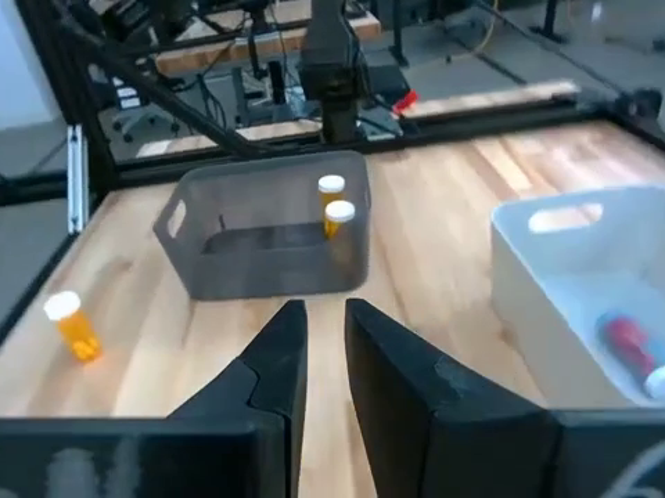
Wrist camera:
Input: I need to know if pixel (513, 35) is closer than 300 cm to the camera. Format: JSON
Output: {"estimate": false}
Input: I need to know if pixel (147, 174) is closer than 31 cm to the camera. Format: JSON
Output: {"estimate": false}
Input: I need to know if pixel (449, 180) is closer than 40 cm to the camera. Format: JSON
Output: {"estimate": false}
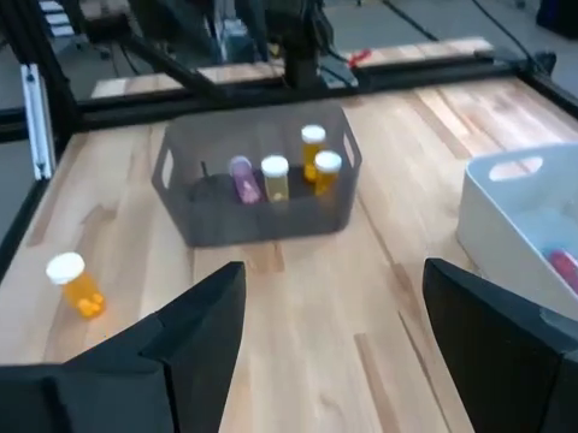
Input: I need to know if pixel (116, 34) is closer than 20 cm to the camera. Format: JSON
Output: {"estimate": false}
Input: I need to know if pixel (75, 99) is closer than 20 cm to the camera. Format: JSON
Output: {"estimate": false}
Input: I need to know if pixel (208, 260) is closer than 30 cm to the camera. Format: JSON
Output: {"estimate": false}
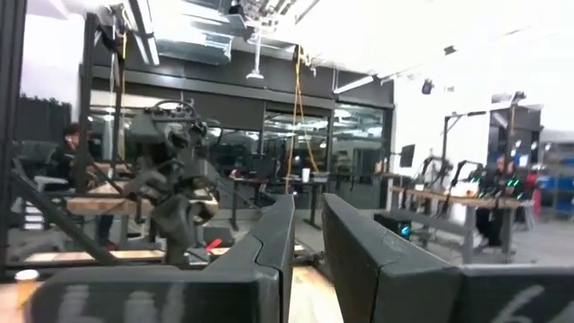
Input: I need to know if pixel (548, 152) is closer than 900 cm to the camera. Format: JSON
Output: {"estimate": true}
Input: I need to know if pixel (230, 109) is closer than 1000 cm to the camera. Format: JSON
Output: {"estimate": true}
Input: I need to know if pixel (107, 70) is closer than 830 cm to the camera. Format: JSON
Output: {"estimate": true}
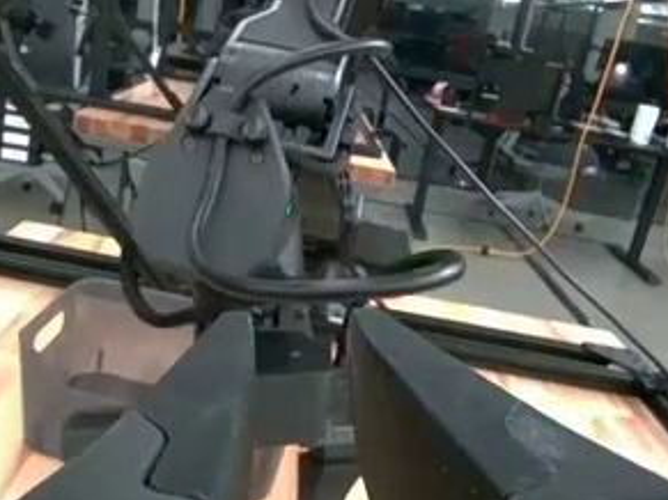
Input: I need to know if pixel (496, 143) is closer than 1000 cm to the camera. Format: JSON
Output: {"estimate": true}
Input: I need to know if pixel (471, 86) is closer than 1000 cm to the camera. Format: JSON
Output: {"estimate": true}
Input: I need to know if pixel (168, 349) is closer than 150 cm to the camera. Format: JSON
Output: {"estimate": true}
